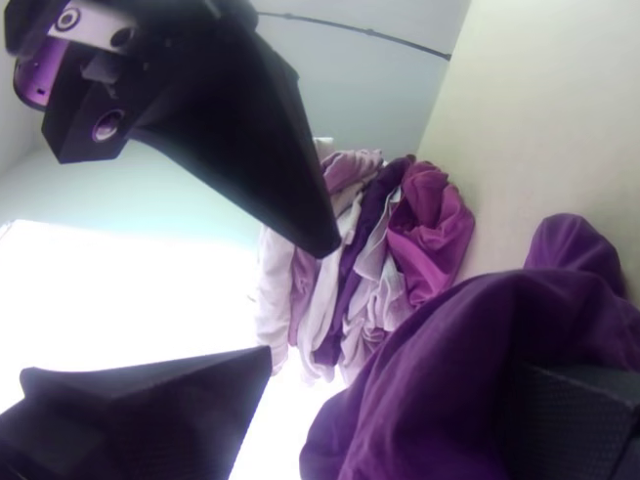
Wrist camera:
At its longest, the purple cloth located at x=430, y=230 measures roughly 12.4cm.
